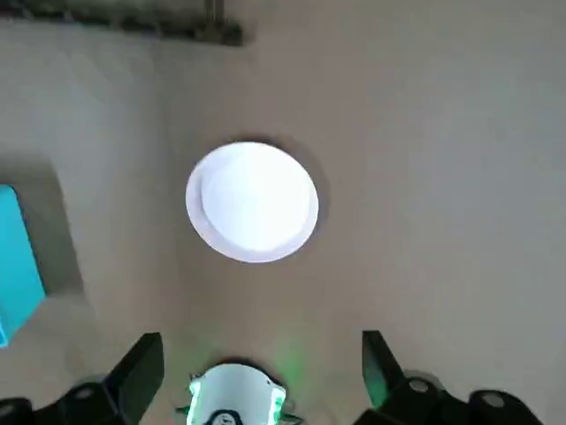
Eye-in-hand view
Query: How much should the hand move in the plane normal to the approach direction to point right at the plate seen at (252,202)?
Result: 3.8 centimetres left and 3.2 centimetres up
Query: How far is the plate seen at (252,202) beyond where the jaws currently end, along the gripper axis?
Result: 33.7 centimetres
